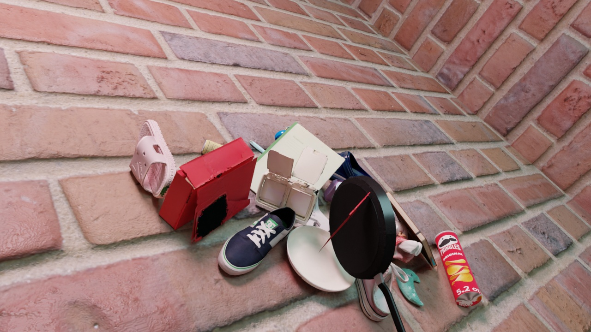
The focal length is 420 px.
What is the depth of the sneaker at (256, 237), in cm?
91.8
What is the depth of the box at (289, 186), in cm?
98.9
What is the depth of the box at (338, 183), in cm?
120.9
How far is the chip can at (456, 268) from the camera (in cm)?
120.9
